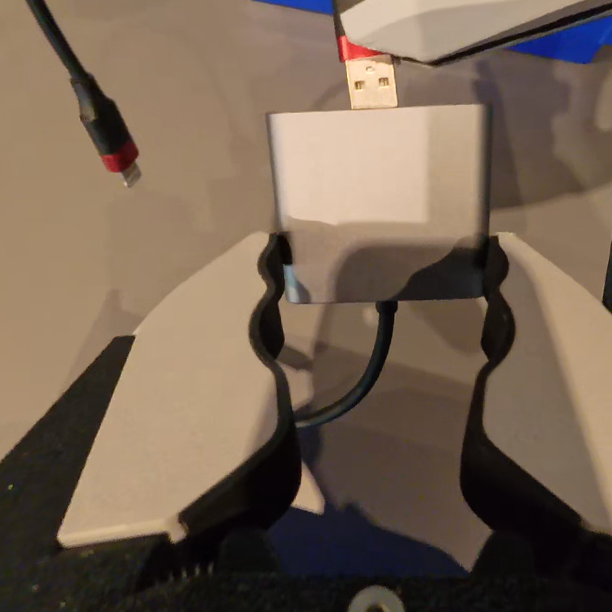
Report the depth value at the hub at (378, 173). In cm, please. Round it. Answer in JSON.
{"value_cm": 12}
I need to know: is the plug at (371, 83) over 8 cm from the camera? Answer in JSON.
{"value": true}
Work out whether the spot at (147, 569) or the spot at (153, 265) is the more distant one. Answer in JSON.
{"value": "spot at (153, 265)"}
